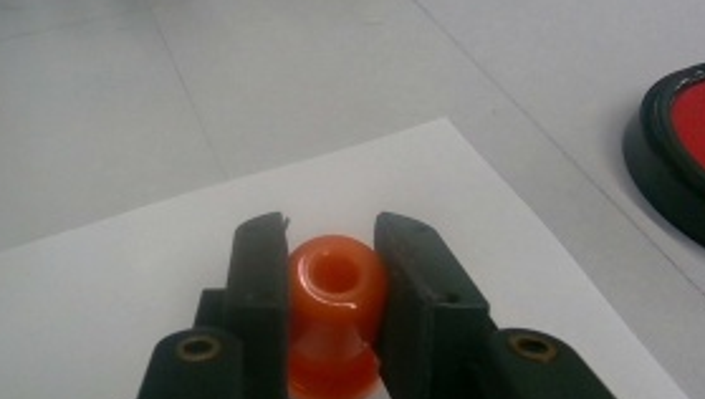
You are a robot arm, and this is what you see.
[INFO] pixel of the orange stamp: (334, 314)
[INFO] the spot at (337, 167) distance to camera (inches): 6.0
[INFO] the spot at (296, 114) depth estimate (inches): 6.5
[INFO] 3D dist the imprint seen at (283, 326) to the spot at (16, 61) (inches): Not in this picture.
